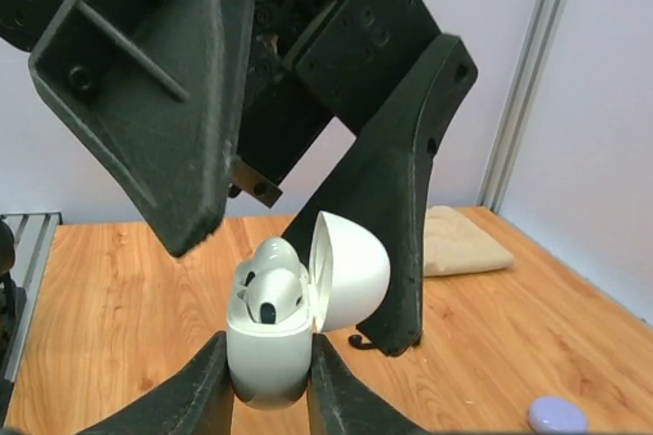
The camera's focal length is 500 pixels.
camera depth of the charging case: 121 mm
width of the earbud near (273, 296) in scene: 13 mm
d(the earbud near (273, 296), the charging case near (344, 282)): 19 mm
